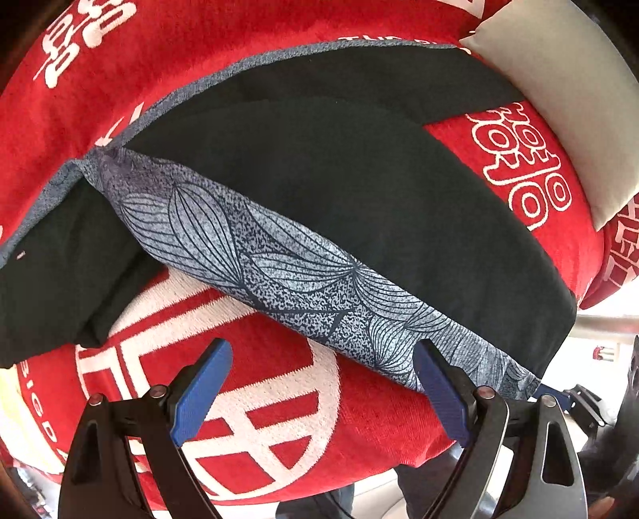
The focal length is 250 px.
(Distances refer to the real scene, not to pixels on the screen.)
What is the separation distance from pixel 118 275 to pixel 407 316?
0.264m

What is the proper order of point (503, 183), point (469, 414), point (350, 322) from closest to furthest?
point (469, 414), point (350, 322), point (503, 183)

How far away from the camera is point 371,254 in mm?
175

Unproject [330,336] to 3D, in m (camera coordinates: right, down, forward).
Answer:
(0.007, 0.046, 0.171)

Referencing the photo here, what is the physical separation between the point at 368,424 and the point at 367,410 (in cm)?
1.5

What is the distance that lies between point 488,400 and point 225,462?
0.775 ft

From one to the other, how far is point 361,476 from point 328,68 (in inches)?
18.12

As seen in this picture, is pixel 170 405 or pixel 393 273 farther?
pixel 393 273

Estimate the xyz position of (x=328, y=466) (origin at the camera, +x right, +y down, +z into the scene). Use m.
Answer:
(0.008, 0.185, 0.179)

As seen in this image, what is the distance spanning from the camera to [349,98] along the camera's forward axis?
216 mm

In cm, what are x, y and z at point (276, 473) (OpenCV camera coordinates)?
(-4.3, 19.4, 17.5)

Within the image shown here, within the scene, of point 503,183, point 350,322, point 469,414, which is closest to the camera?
point 469,414

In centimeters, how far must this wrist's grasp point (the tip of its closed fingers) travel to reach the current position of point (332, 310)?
4.1

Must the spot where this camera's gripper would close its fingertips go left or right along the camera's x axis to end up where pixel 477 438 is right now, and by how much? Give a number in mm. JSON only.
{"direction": "right", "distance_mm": 44}

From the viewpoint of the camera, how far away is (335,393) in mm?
187

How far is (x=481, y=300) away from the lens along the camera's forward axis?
178 millimetres

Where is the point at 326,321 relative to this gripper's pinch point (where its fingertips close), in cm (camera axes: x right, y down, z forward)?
(0.4, 0.1, 3.9)

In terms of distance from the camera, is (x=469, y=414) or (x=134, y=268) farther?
(x=134, y=268)

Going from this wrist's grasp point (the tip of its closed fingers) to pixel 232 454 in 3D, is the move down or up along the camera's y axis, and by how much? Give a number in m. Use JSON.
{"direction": "down", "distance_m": 0.140}

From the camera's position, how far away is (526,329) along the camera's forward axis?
17.6 centimetres

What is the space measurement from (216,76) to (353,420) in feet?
1.379

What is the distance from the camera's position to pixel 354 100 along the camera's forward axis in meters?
0.212

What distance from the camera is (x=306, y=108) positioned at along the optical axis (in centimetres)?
20.0

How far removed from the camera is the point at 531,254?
0.183 meters

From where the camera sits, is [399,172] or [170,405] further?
[399,172]

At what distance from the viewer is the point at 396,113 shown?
0.690 ft

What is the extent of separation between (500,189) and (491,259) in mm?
90
